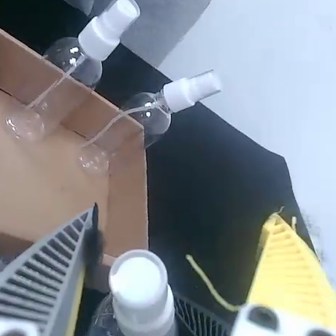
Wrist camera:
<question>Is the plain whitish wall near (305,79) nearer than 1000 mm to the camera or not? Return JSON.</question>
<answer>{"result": true}</answer>
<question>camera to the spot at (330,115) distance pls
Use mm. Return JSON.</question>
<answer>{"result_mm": 850}</answer>
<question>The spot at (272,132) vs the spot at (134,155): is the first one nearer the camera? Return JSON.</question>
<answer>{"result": false}</answer>
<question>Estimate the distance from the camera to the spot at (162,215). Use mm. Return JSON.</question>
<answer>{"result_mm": 371}</answer>
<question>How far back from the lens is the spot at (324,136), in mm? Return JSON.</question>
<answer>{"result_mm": 863}</answer>
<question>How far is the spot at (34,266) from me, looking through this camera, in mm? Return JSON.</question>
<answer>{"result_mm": 92}</answer>
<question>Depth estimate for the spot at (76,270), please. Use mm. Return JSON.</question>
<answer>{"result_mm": 100}</answer>
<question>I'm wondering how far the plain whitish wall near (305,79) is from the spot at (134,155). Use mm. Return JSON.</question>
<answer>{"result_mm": 636}</answer>
